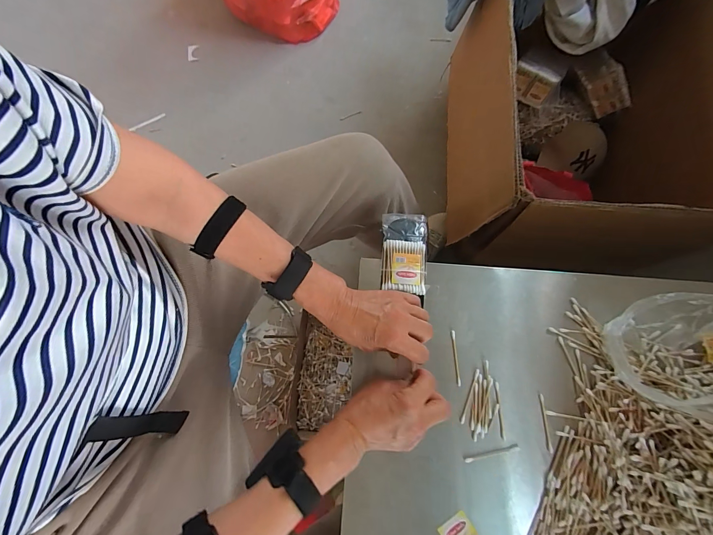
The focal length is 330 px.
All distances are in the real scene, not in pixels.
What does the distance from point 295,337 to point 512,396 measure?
1.955ft

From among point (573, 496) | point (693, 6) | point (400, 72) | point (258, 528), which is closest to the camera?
point (258, 528)

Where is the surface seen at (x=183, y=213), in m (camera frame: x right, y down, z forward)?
(-0.158, -0.050, 0.301)

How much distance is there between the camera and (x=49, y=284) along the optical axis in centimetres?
19.7

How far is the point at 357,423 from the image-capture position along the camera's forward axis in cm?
35.9

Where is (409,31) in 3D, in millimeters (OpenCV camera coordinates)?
(179, -802, 1120)

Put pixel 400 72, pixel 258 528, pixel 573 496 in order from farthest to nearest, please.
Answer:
pixel 400 72, pixel 573 496, pixel 258 528

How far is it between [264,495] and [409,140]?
101.2 cm

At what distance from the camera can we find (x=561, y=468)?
418mm

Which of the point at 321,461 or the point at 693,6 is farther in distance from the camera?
the point at 693,6

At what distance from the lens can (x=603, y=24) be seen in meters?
0.719

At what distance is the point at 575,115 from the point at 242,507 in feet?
3.610

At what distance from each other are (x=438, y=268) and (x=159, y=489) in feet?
1.378

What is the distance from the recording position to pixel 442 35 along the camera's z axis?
110.8 centimetres

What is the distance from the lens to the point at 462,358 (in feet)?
1.463

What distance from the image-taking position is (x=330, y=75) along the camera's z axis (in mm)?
1111

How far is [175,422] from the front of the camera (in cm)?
35.2

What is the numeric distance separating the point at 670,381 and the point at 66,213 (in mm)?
646

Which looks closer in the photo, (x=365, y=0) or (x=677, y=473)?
(x=677, y=473)

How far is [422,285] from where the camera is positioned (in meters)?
0.460

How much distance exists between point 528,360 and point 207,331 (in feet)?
1.400

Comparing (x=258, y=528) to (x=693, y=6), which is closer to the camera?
(x=258, y=528)

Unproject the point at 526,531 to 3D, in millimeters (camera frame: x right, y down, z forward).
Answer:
(210, 327, 408)
